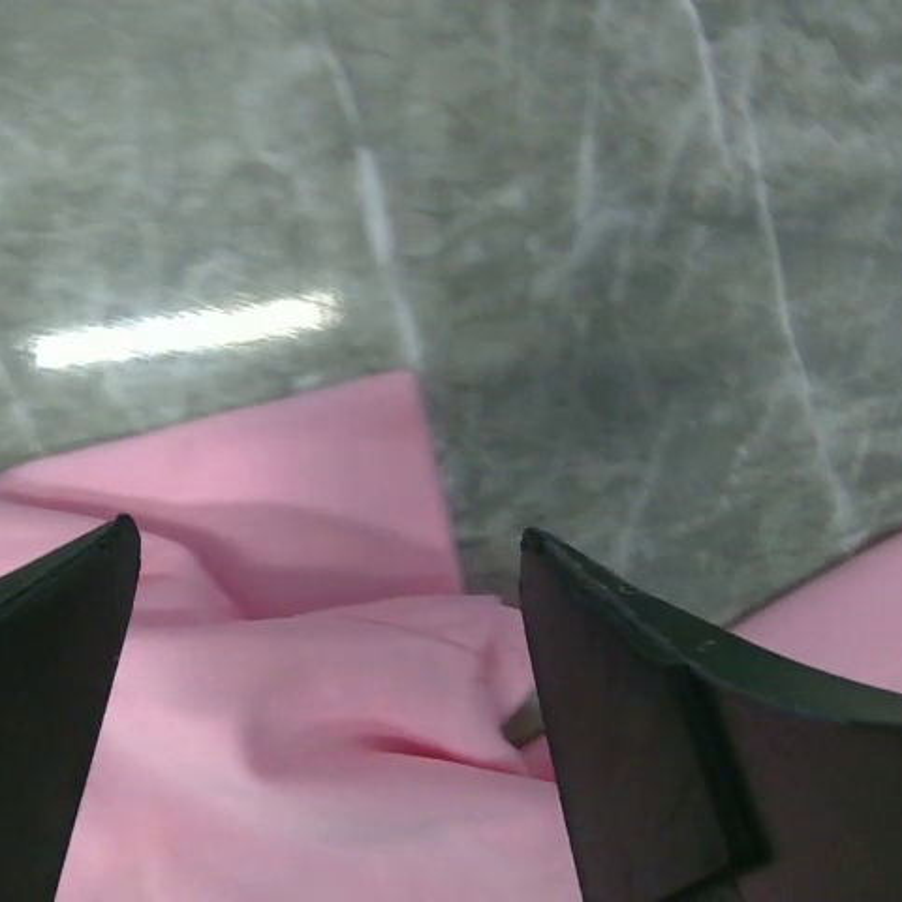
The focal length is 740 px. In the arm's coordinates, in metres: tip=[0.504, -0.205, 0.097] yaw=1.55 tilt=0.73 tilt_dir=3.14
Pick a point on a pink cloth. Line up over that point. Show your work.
Pink cloth: pixel (303, 746)
Where the gripper would land: (343, 474)
Gap right in the image ≈ -0.010 m
Gap up in the image ≈ -0.071 m
Image right, in the arm's axes = (cos(yaw), sin(yaw)) = (cos(1.55), sin(1.55)) = (0.021, 1.000)
Image up, in the arm's axes = (-sin(yaw), cos(yaw)) = (-1.000, 0.021)
Move = gap right × image right + gap up × image up = -0.010 × (0.021, 1.000) + (-0.071) × (-1.000, 0.021) = (0.071, -0.011) m
Target = tip + move = (0.504, -0.205) + (0.071, -0.011) = (0.575, -0.216) m
Distance to move = √(0.071² + (-0.011)²) = 0.072 m
Lined up to begin with (within 0.02 m)? 0.072 ≥ 0.02, so no
